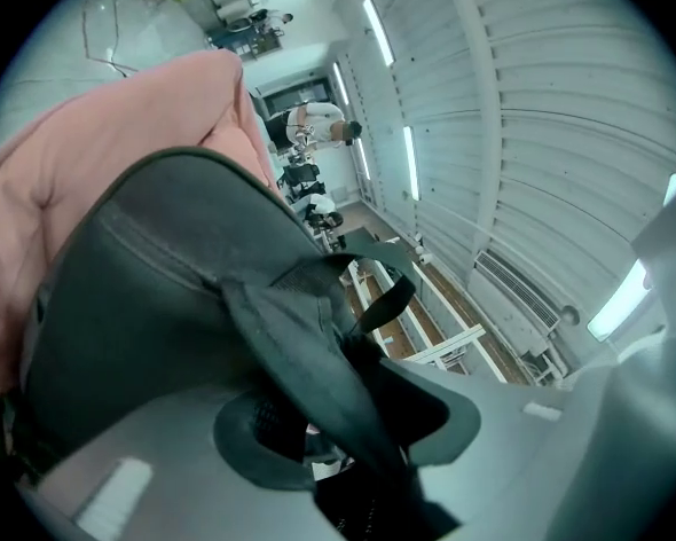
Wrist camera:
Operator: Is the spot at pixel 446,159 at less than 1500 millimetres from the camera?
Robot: no
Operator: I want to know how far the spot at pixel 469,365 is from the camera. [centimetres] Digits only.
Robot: 150.3
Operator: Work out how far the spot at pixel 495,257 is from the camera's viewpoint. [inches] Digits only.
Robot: 74.1
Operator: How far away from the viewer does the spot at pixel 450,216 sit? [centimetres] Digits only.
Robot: 259.8
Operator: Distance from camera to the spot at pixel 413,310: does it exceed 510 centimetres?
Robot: no
